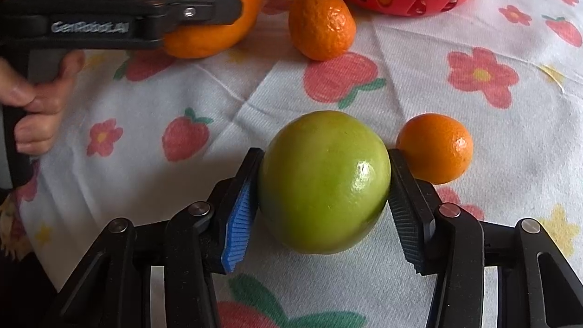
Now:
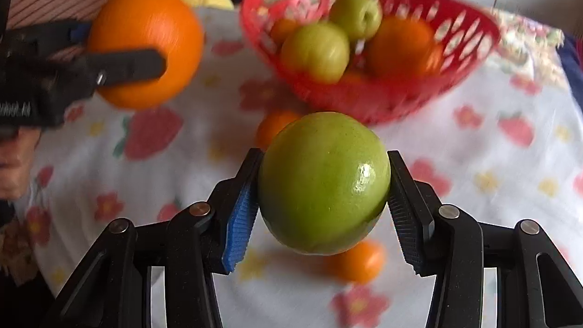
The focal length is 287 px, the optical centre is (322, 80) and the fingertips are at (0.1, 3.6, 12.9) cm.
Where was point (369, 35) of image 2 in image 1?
out of view
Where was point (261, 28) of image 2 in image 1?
out of view
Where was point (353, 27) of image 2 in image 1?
out of view
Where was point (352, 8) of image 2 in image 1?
out of view
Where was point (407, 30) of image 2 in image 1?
out of view
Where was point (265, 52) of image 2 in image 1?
out of view
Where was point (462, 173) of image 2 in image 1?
[525, 64]
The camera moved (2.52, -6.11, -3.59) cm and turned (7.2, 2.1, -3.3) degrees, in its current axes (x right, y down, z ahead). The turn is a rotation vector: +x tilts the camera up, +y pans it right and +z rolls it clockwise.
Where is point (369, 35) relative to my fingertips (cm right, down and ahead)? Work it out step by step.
Same point in image 1: out of view, so can't triangulate
Depth by eye ≈ 25.7 cm
Right of the camera = (x − centre x) × depth / focal length = (369 − 322) × 25.7 / 287 = 4.2 cm
Down from the camera = (y − centre y) × depth / focal length = (35 − 80) × 25.7 / 287 = -4.0 cm
From the fingertips = (right, down, depth) − fingertips = (4.2, -4.0, 25.7) − (0.1, 3.6, 12.9) = (4.1, -7.6, 12.8) cm
Between the fingers? no
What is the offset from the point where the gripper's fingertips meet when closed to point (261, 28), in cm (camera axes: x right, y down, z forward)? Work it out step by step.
Same point in image 1: out of view, so can't triangulate
Depth by eye ≈ 27.0 cm
Right of the camera ≈ -5.9 cm
Down from the camera ≈ -5.1 cm
From the fingertips = (right, down, depth) − fingertips = (-5.9, -5.1, 27.0) − (0.1, 3.6, 12.9) = (-6.0, -8.7, 14.1) cm
Between the fingers? no
